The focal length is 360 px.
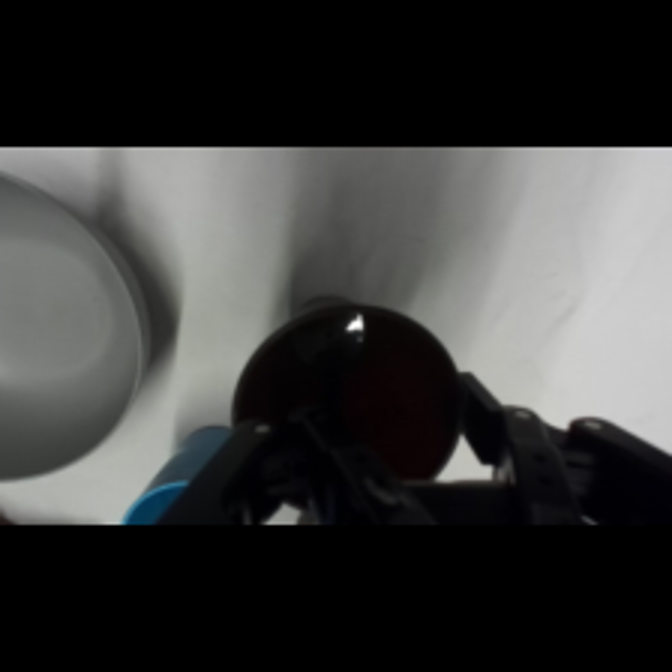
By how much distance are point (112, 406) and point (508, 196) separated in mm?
295

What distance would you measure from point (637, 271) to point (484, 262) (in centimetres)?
12.3

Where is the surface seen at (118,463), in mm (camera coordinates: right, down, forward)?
(-166, 94, 275)

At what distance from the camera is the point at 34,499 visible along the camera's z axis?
0.277 meters

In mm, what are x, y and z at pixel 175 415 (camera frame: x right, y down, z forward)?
(-120, 56, 269)

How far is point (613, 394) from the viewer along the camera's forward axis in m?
0.302

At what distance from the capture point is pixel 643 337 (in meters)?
0.291

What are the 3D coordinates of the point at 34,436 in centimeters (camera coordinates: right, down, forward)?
(-19.3, 6.1, 23.1)

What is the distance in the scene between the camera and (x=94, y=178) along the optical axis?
0.735ft

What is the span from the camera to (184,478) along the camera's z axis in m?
0.202

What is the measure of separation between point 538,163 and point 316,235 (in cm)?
16.0

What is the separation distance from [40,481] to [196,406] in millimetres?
132

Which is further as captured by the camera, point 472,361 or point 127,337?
point 472,361

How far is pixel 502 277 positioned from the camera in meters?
0.266

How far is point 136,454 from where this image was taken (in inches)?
10.81

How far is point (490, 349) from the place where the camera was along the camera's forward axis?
0.280 metres

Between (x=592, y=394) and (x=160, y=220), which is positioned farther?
(x=592, y=394)

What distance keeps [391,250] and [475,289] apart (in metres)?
0.070

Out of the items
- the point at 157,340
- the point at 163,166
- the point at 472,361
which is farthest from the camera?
the point at 472,361

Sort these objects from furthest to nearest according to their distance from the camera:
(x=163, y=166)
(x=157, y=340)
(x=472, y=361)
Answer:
(x=472, y=361), (x=157, y=340), (x=163, y=166)

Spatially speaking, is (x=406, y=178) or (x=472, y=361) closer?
(x=406, y=178)

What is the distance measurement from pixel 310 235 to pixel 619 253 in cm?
23.0

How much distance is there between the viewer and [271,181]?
0.234 m
